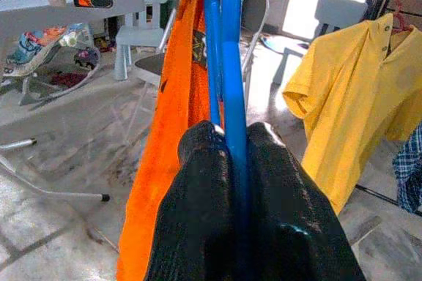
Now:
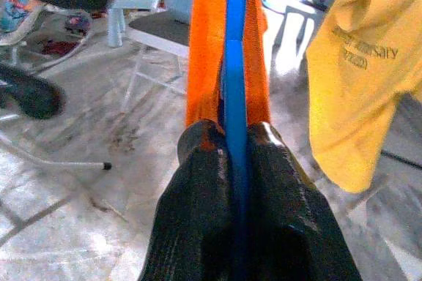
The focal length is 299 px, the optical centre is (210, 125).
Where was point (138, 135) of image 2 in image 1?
[137, 168]
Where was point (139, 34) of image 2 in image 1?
[144, 73]
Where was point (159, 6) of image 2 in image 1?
[164, 44]
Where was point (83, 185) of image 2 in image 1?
[80, 216]
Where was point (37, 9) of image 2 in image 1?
[50, 43]
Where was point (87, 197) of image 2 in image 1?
[84, 228]
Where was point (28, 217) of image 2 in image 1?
[24, 247]
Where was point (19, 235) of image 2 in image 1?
[13, 265]
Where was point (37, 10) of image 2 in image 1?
[50, 44]
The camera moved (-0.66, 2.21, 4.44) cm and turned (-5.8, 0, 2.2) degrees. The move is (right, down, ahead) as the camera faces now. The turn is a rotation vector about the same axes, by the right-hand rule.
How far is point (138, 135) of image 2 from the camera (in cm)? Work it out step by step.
Same point in image 1: (137, 168)
Lens distortion: small
Corrected for the turn = (137, 168) rotated by (5.8, 0, -2.2) degrees = (139, 140)
Disparity in y = 140 - 135 = 5 px, too small to triangulate
Depth ≈ 113.3 cm
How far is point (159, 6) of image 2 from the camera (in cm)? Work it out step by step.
Same point in image 1: (164, 44)
Lens distortion: small
Corrected for the turn = (164, 44) rotated by (5.8, 0, -2.2) degrees = (159, 12)
Disparity in y = 12 - 6 = 6 px, too small to triangulate
Depth ≈ 118.3 cm
